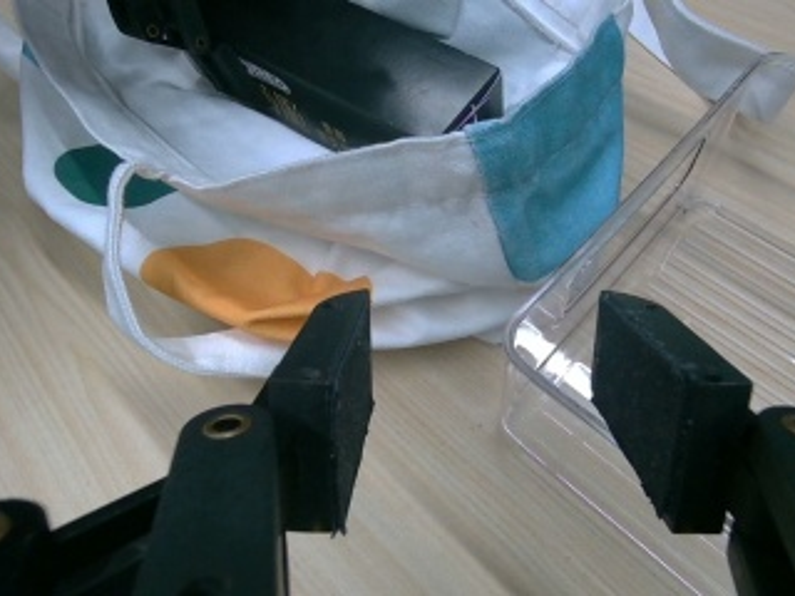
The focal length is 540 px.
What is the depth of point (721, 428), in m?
0.07
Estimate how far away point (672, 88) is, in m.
0.30
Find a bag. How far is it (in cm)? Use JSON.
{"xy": [463, 207], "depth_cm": 16.8}
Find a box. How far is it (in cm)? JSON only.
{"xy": [788, 229], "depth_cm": 24.6}
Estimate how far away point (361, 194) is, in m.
0.17
